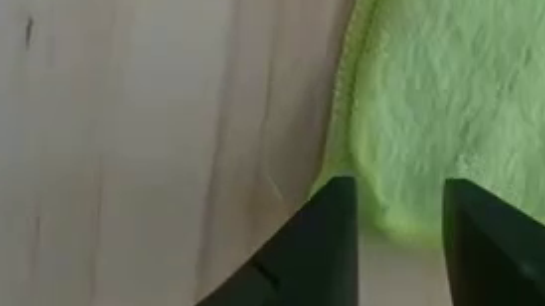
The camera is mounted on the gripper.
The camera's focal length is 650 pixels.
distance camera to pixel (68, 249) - 12.1 cm.
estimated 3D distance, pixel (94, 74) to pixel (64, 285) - 3.7 cm.
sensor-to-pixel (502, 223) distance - 8.5 cm.
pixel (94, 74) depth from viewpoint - 12.2 cm.
